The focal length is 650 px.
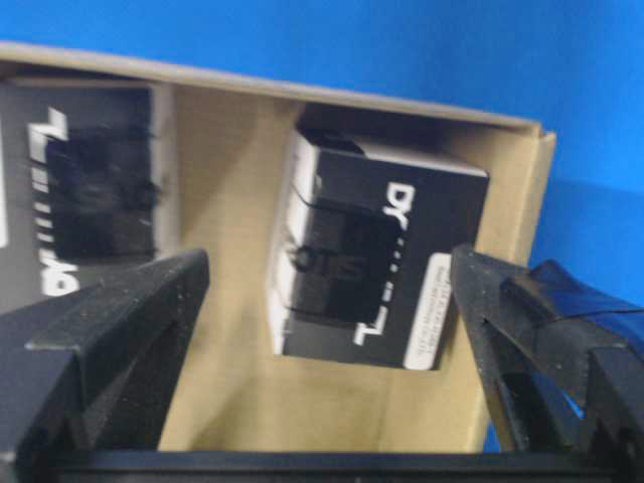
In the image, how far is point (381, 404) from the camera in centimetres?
24.1

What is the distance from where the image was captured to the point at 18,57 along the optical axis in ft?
0.468

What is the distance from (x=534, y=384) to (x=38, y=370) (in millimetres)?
88

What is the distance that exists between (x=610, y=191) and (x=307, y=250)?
0.406 ft

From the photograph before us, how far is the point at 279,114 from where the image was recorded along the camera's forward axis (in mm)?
207

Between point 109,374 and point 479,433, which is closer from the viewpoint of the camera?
point 109,374

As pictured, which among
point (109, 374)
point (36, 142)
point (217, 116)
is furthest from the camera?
point (217, 116)

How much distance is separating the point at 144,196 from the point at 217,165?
0.051 m

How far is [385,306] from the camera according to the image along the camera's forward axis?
17.3cm

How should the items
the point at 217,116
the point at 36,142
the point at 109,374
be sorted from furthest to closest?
1. the point at 217,116
2. the point at 36,142
3. the point at 109,374

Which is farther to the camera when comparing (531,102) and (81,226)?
(531,102)

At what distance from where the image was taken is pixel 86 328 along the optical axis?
0.097 m

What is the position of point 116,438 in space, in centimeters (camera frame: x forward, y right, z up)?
(11.6, -3.6, -3.3)

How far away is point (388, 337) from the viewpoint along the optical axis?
0.176 meters

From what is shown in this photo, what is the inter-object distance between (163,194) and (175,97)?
0.152 feet

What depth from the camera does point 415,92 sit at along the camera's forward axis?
21.0 cm

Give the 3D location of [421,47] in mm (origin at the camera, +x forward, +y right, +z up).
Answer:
(207, 33, 64)

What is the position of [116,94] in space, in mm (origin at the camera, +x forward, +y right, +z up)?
(153, -47, 37)

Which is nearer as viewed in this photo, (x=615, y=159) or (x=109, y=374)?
(x=109, y=374)

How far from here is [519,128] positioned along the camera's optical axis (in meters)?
0.157

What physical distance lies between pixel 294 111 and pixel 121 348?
0.398ft

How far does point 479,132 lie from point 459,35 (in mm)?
47

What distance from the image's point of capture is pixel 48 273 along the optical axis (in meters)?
0.162
